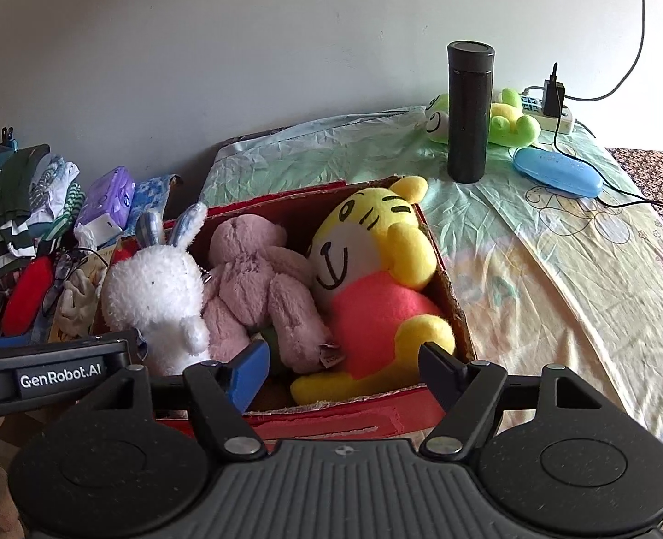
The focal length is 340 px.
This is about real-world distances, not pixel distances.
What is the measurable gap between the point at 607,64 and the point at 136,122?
112.9 centimetres

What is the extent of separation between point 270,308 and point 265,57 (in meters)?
0.539

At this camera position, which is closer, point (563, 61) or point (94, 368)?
point (94, 368)

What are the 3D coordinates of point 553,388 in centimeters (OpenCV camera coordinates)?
(5.6, 3.1, 7.1)

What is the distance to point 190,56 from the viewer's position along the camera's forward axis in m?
0.542

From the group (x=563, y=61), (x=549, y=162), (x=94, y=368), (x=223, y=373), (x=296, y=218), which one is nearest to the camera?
(x=223, y=373)

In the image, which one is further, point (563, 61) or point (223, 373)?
point (563, 61)

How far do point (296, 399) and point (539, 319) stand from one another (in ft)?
0.900

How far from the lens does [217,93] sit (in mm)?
612

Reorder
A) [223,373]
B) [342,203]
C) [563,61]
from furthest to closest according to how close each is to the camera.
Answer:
[563,61] → [342,203] → [223,373]

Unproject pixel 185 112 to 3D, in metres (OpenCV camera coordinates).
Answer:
(-0.315, -0.332, 0.636)

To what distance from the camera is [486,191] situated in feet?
1.535

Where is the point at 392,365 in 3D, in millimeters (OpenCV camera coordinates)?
(40, 64, 219)

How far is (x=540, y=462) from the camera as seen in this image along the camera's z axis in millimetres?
46

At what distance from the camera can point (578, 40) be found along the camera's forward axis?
1.604ft

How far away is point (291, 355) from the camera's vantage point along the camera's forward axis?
0.235 metres

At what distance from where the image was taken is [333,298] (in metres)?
0.262

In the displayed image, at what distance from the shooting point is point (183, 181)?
770 millimetres

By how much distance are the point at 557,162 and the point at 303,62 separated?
0.491m

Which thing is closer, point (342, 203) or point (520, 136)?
point (342, 203)

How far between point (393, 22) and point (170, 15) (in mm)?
426

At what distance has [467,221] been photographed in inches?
17.22

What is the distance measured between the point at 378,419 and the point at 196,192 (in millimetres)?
746
